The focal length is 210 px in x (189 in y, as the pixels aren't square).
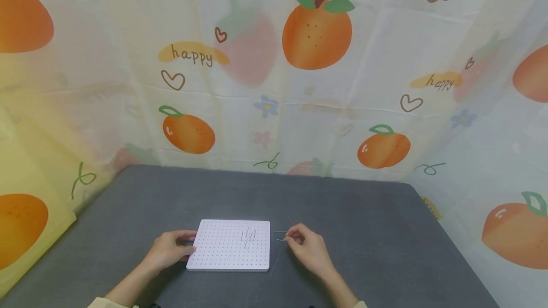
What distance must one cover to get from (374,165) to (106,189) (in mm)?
861

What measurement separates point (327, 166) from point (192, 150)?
0.45 m

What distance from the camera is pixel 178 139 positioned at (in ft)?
2.11

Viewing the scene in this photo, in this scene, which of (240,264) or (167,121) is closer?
(240,264)

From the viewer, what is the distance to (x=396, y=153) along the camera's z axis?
0.67m

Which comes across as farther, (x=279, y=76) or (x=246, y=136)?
(x=246, y=136)

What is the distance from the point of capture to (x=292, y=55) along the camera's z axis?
1.542 ft

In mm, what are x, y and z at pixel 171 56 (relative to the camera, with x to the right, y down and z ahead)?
(-243, -245, 468)

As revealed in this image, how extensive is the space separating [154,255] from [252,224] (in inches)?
8.98

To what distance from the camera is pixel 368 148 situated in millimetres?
664

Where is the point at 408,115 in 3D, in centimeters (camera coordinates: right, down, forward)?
(36.5, -12.0, 58.3)

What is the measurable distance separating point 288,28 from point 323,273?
0.54 meters

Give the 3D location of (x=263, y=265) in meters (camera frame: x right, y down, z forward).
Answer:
(-0.035, 0.279, 0.466)

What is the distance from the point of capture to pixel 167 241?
42.4 centimetres

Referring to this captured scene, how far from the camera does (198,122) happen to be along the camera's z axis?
0.59 metres

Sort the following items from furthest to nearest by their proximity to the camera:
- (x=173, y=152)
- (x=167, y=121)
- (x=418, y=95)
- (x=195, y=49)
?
(x=173, y=152), (x=167, y=121), (x=418, y=95), (x=195, y=49)

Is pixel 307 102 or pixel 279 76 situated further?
pixel 307 102

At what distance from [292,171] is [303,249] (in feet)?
1.15

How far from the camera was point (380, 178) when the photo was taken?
0.74 meters

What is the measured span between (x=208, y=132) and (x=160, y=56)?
9.25 inches

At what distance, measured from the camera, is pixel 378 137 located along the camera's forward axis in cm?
63.6

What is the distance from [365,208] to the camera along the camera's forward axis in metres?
0.64

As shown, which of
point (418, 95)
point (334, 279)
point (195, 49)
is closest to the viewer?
point (334, 279)
